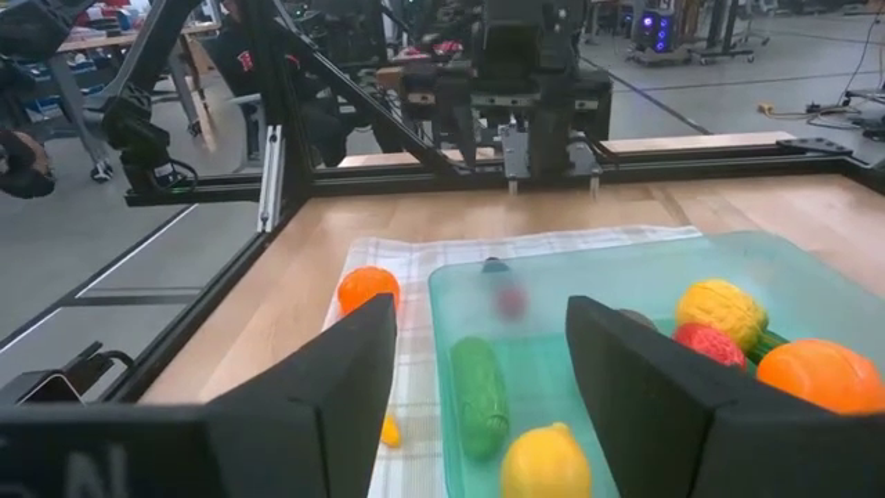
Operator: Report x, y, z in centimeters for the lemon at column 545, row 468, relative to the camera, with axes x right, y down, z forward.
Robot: (4.9, 10.3, 20.8)
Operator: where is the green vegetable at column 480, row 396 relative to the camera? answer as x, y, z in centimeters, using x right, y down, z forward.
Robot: (2.4, 8.9, 26.7)
